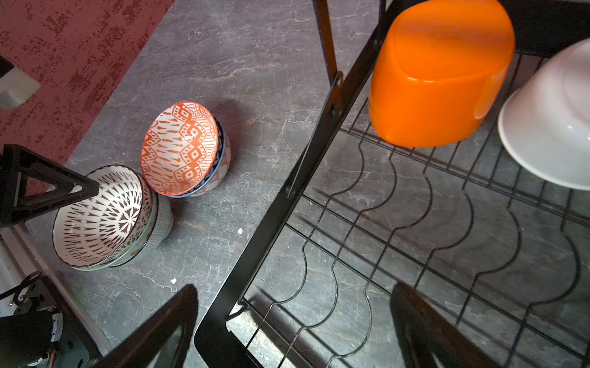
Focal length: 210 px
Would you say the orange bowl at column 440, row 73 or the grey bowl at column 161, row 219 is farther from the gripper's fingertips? The grey bowl.
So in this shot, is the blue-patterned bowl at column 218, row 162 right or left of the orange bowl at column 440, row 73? Left.
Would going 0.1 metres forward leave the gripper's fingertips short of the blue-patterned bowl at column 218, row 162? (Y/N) Y.
